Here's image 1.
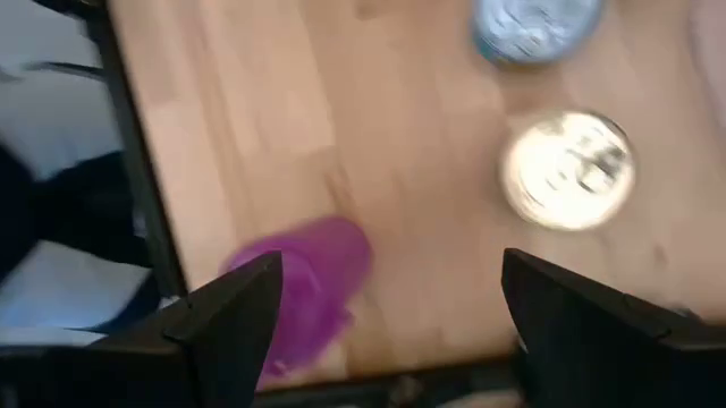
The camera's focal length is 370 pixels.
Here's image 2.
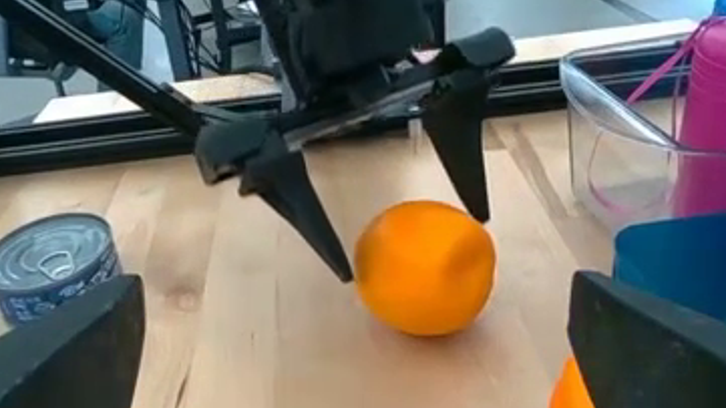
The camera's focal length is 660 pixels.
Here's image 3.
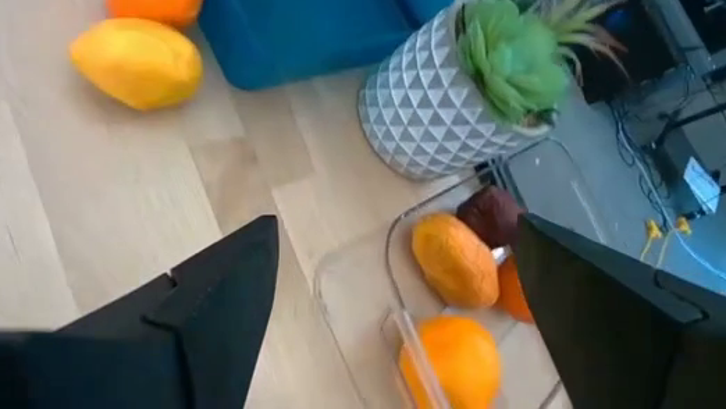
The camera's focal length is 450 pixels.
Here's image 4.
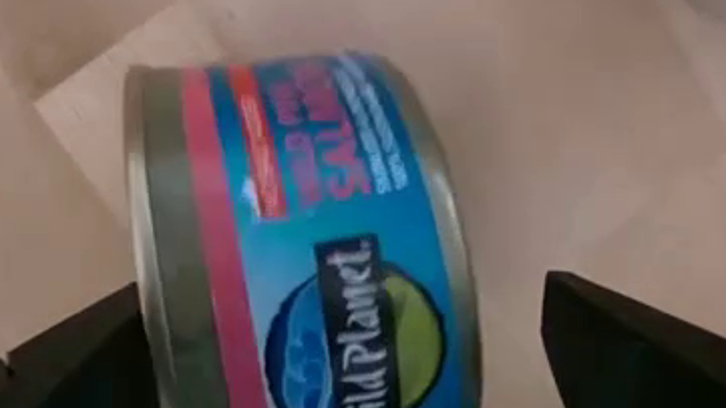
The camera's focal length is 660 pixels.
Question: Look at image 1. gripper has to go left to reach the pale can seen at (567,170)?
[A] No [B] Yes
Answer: [A] No

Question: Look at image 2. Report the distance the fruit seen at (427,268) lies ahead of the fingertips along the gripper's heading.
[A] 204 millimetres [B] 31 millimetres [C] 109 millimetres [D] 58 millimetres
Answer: [A] 204 millimetres

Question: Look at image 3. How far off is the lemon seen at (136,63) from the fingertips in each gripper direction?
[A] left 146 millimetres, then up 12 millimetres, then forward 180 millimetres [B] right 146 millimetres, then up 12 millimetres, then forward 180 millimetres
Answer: [A] left 146 millimetres, then up 12 millimetres, then forward 180 millimetres

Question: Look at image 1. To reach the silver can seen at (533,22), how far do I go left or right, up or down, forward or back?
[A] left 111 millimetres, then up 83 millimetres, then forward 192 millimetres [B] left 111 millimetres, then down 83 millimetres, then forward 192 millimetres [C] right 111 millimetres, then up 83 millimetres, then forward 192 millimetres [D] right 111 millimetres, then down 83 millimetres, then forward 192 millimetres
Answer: [C] right 111 millimetres, then up 83 millimetres, then forward 192 millimetres

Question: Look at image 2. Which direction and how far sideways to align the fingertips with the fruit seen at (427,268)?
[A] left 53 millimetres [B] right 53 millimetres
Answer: [B] right 53 millimetres

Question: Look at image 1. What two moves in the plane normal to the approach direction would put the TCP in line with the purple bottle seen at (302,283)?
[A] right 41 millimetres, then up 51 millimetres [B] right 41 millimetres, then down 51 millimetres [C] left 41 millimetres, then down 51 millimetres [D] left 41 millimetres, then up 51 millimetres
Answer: [C] left 41 millimetres, then down 51 millimetres

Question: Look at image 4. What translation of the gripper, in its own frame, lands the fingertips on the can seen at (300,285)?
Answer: Left 11 millimetres, then up 16 millimetres, then back 24 millimetres

